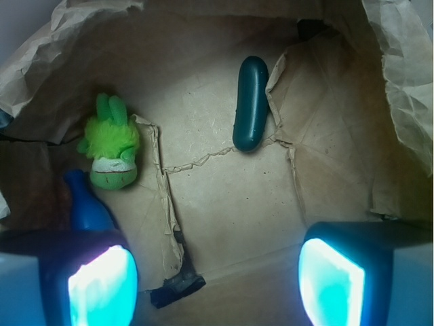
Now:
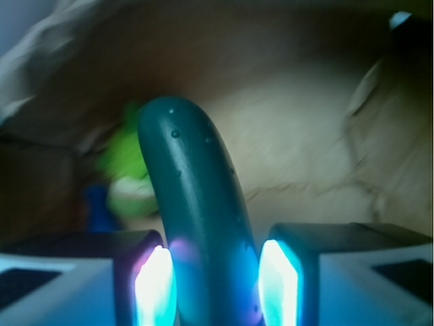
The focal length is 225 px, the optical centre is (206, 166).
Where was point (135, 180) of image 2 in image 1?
[111, 159]
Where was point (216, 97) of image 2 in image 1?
[168, 85]
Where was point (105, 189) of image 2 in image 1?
[83, 171]
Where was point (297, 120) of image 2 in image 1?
[231, 99]
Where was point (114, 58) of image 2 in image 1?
[84, 61]
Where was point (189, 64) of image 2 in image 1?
[144, 60]
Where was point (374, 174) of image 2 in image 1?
[287, 133]
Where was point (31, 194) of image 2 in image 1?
[20, 183]
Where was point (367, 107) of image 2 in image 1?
[278, 86]
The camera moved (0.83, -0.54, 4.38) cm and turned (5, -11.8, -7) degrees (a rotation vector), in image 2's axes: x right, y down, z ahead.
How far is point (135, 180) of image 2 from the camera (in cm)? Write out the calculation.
Match in image 1: (111, 159)
Lens distortion: small
Corrected for the turn = (111, 159) rotated by (-5, 11.8, 7) degrees = (162, 170)
Disparity in x = 162 - 135 = 27 px
Pixels from centre = 162 - 206 = -44 px
Depth = (focal length * move right - pixels from centre * move ahead) / disparity = (225 * 0.83 - (-44) * 4.38) / 27 = (186.75 - (-192.72)) / 27 = 379.47 / 27 = 14.1 cm
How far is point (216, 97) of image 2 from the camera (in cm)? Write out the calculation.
Match in image 1: (168, 85)
Lens distortion: small
Corrected for the turn = (168, 85) rotated by (-5, 11.8, 7) degrees = (224, 106)
Disparity in y = 106 - 97 = 9 px, too small to triangulate
Estimated depth ~ 15.6 cm
